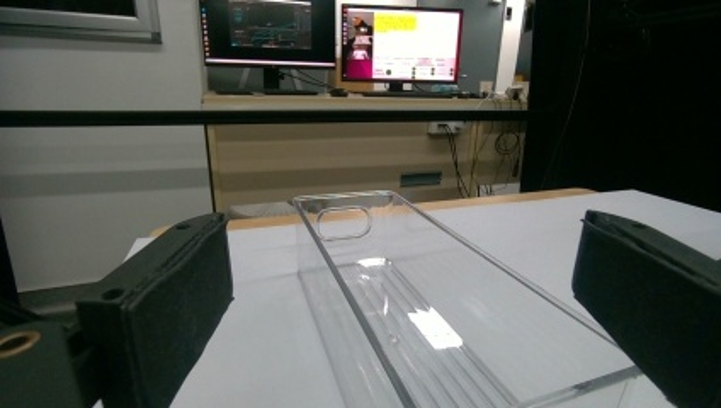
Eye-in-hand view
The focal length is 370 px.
What's the spatial distance between the spot at (488, 90) and the pale wooden desk at (340, 153)? Reply in plain English.
Taking depth into account, the spot at (488, 90) and the pale wooden desk at (340, 153) are 1.00 m apart.
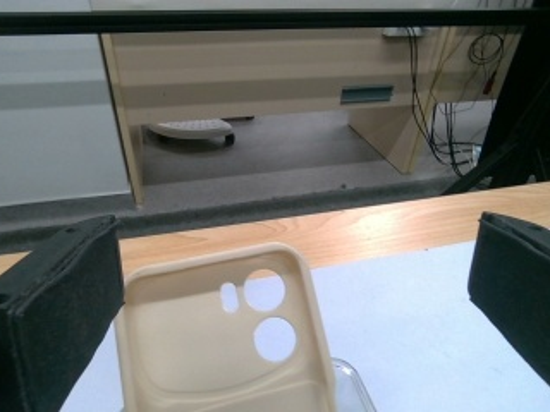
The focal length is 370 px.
What's the spatial distance between the case at (219, 342) and the wooden desk at (253, 78)? Reply in plain English.
Taking depth into account, the case at (219, 342) and the wooden desk at (253, 78) are 1.25 m apart.
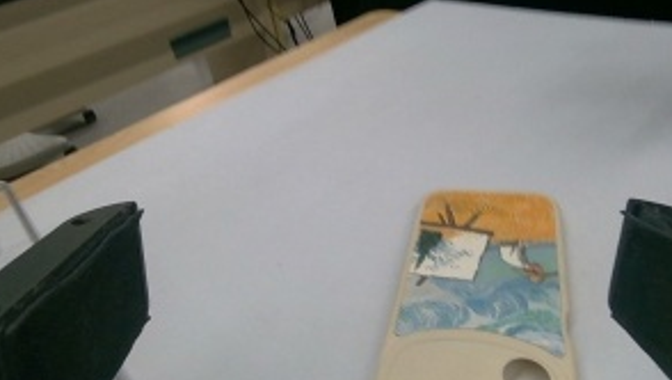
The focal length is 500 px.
What's the spatial distance between the spot at (245, 24) and the case at (483, 328)? Reply in plain English.
Taking depth into account, the spot at (245, 24) and the case at (483, 328) are 1.63 m apart.
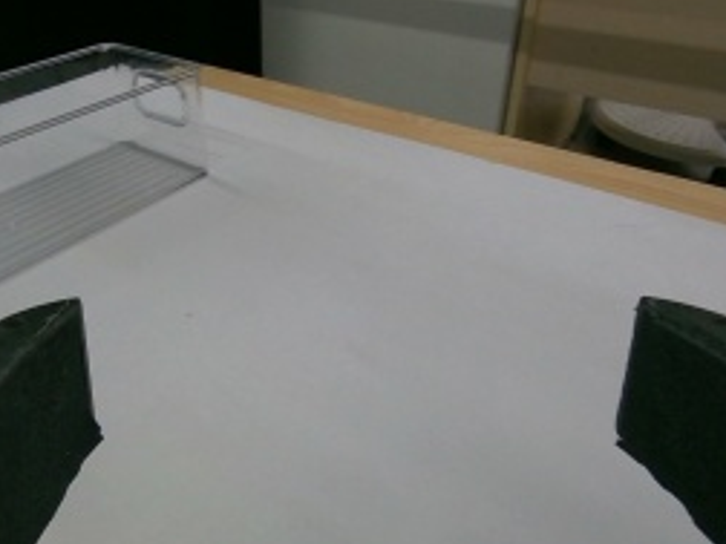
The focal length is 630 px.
What's the spatial distance between the spot at (220, 246) and the spot at (36, 82)? Reply in plain English.
Taking depth into account, the spot at (220, 246) and the spot at (36, 82) are 0.17 m apart.
